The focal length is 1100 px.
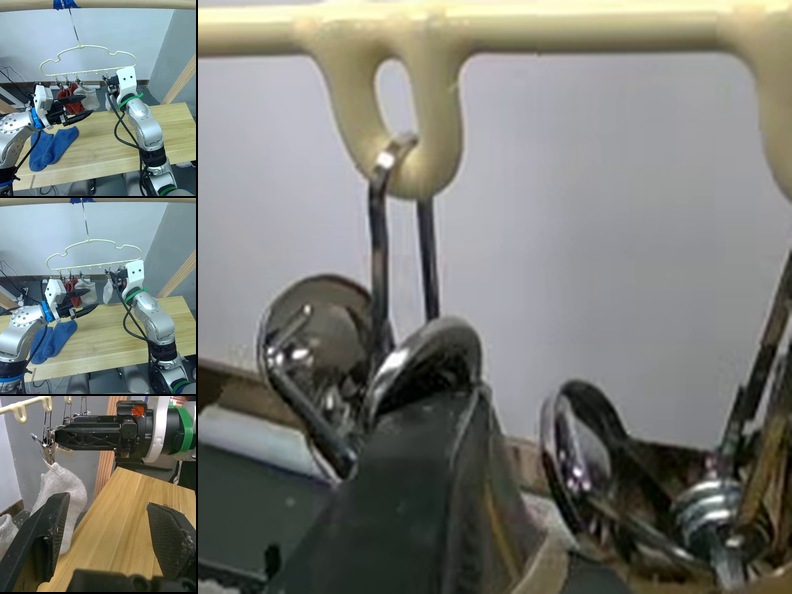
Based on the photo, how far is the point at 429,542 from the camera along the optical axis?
7.3 cm

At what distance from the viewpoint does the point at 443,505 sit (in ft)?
0.251

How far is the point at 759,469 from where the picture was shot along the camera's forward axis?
0.092 m

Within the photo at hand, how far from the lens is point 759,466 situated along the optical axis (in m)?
0.092

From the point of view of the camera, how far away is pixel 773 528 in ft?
0.308
